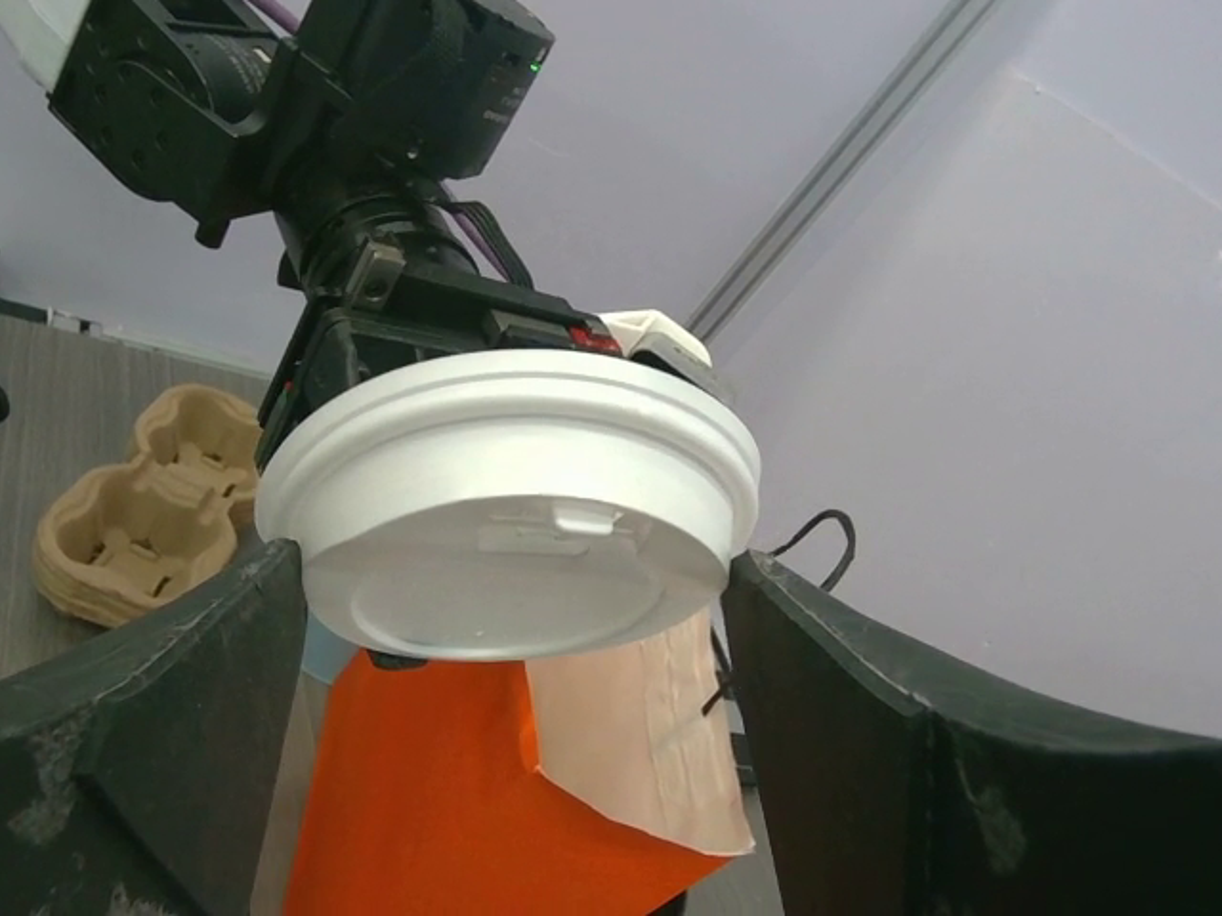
Query: What width must the gripper clear to close on the white lid? Roughly is fine.
Result: 8 cm
Query: Which has more distance from the camera: the bag or the white lid?
Result: the bag
